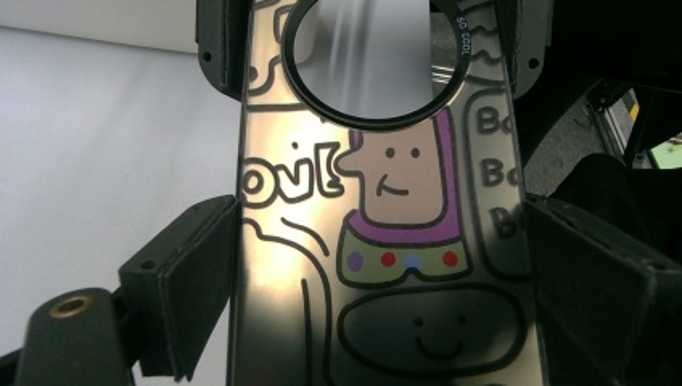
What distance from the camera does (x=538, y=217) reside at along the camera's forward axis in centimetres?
8.0

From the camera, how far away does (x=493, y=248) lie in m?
0.083

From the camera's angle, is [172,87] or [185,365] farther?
[172,87]

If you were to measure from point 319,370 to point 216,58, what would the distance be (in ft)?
0.312

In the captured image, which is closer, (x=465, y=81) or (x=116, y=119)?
(x=465, y=81)

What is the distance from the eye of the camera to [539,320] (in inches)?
3.10

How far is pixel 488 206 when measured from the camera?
0.281ft

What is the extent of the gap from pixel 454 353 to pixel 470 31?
0.083m

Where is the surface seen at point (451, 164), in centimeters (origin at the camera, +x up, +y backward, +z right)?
(0.7, -8.8, 2.8)

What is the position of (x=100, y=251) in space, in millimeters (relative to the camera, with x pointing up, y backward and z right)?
(-32, -190, -132)

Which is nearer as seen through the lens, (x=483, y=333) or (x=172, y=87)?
(x=483, y=333)

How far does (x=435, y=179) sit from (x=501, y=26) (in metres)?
0.050

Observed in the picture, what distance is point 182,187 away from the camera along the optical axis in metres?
0.215

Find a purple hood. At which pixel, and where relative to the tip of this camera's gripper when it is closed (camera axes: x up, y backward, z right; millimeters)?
(452, 180), offset (11, 26, 18)

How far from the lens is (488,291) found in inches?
3.14

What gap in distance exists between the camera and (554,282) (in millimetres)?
75

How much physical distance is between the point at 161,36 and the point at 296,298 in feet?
0.834

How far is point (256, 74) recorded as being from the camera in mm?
96
